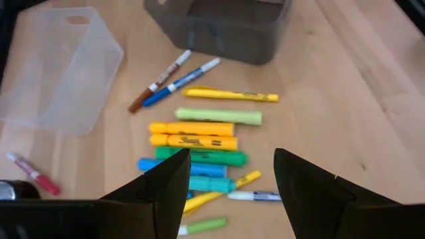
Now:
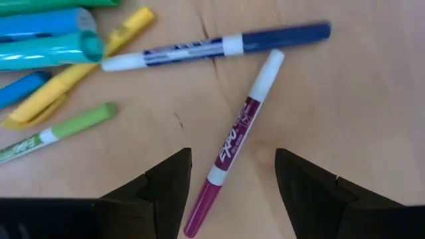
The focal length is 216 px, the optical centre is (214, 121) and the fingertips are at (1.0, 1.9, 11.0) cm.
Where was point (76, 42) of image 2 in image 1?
[225, 182]
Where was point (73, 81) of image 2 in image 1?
[207, 199]
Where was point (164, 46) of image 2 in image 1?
[264, 191]
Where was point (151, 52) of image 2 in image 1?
[257, 193]
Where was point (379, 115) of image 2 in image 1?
out of view
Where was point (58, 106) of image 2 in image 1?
[192, 212]
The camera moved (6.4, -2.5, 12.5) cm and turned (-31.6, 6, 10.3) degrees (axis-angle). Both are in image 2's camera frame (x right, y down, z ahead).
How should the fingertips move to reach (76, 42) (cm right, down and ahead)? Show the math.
Match in image 1: (225, 182)
Lens distortion: small
Corrected for the turn = (225, 182) rotated by (31.6, -6, -10.3) degrees = (202, 59)
Parallax in x = 202 - 76 = 126 px
Pixels from centre = 202 - 214 = -12 px
Depth = (focal length · move right - pixels from centre · move ahead) / parallax = (216 · 6.4 - (-12) · 12.5) / 126 = (1382.4 - (-150)) / 126 = 1532.4 / 126 = 12.2 cm
Right of the camera = (x - centre x) · depth / focal length = (76 - 214) · 12.2 / 216 = -7.8 cm
Down from the camera = (y - centre y) · depth / focal length = (42 - 121) · 12.2 / 216 = -4.5 cm
From the fingertips = (right, down, depth) - fingertips = (-7.8, -4.5, 12.2) - (1.0, 1.9, 11.0) = (-8.8, -6.4, 1.2) cm
Between the fingers? no
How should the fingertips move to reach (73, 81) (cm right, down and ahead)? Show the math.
Match in image 1: (207, 199)
Lens distortion: small
Corrected for the turn = (207, 199) rotated by (31.6, -6, -10.3) degrees = (187, 79)
Parallax in x = 187 - 73 = 114 px
Pixels from centre = 187 - 214 = -27 px
Depth = (focal length · move right - pixels from centre · move ahead) / parallax = (216 · 6.4 - (-27) · 12.5) / 114 = (1382.4 - (-337.5)) / 114 = 1719.9 / 114 = 15.1 cm
Right of the camera ≈ -10.0 cm
Down from the camera ≈ -2.9 cm
From the fingertips = (right, down, depth) - fingertips = (-10.0, -2.9, 15.1) - (1.0, 1.9, 11.0) = (-11.0, -4.8, 4.1) cm
Between the fingers? no
